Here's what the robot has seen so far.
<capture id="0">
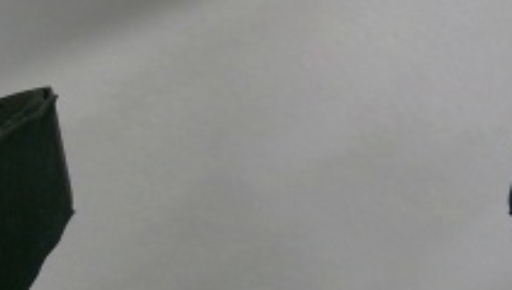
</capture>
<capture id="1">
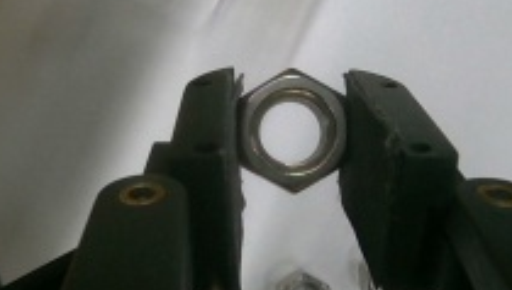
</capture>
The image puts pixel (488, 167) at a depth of 23.7 cm.
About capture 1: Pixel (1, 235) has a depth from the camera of 21.5 cm.
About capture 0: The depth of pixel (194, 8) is 19.7 cm.
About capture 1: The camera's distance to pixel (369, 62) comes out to 23.9 cm.
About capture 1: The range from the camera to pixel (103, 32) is 23.1 cm.
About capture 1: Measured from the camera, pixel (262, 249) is 22.3 cm away.
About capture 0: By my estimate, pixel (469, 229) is 15.9 cm from the camera.
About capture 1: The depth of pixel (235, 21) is 23.6 cm.
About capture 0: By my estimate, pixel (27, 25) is 19.5 cm from the camera.
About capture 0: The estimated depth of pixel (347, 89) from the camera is 18.1 cm.
